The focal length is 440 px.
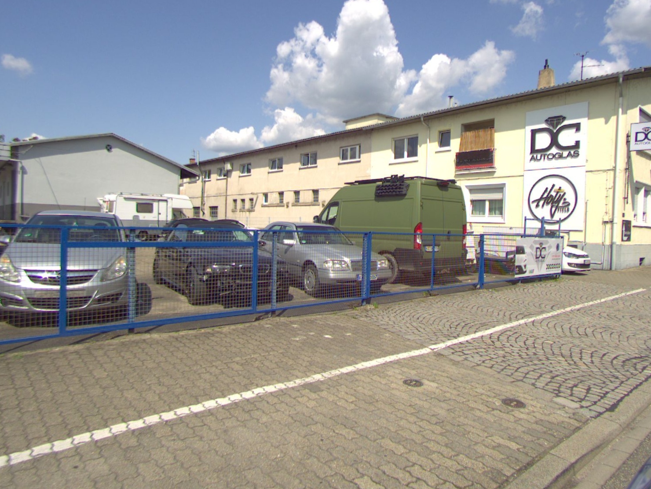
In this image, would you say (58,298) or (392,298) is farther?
(392,298)

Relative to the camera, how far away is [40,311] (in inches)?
207

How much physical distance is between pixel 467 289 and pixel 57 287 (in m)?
8.15

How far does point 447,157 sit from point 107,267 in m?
20.2

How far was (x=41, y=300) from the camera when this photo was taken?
4979mm

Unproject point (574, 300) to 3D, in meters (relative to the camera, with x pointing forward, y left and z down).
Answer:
(9.05, -5.11, 1.10)

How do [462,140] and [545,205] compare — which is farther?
[462,140]

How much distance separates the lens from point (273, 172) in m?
34.6

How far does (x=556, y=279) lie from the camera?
42.3ft

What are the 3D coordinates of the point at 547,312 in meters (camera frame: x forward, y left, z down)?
(7.72, -3.89, 1.13)

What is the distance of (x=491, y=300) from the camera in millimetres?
8705

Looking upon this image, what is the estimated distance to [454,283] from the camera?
10825 millimetres

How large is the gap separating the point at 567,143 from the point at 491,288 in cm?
1103

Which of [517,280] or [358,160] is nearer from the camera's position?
[517,280]

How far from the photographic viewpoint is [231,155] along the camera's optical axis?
38176 millimetres

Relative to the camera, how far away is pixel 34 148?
2826cm

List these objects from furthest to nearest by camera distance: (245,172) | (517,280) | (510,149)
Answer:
1. (245,172)
2. (510,149)
3. (517,280)

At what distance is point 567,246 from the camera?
14998 mm

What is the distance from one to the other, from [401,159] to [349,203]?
1392cm

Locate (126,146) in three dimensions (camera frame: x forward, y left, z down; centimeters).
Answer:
(3192, 1476, -697)

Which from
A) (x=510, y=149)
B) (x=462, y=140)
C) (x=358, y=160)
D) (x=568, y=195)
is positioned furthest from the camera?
(x=358, y=160)

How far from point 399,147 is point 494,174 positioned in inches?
258

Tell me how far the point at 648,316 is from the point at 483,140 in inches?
567
